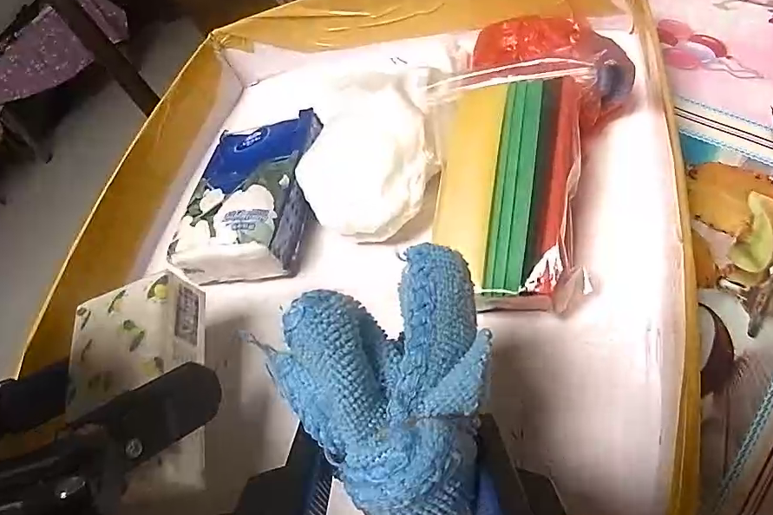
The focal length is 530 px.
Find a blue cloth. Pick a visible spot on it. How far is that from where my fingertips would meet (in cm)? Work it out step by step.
Where the fingertips would meet: pixel (395, 436), depth ≈ 12.9 cm
Blue cloth: pixel (392, 385), depth ≈ 9.6 cm
Forward = object depth - fingertip depth = 9.6 - 12.9 = -3.3 cm
Right of the fingertips ≈ -0.1 cm
Down from the fingertips ≈ -1.9 cm
Distance = √(forward² + right² + down²) = √((-3.3)² + (-0.1)² + (-1.9)²) = 3.8 cm
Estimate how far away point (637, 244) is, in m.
0.157
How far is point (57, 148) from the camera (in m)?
2.868
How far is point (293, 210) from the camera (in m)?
0.201
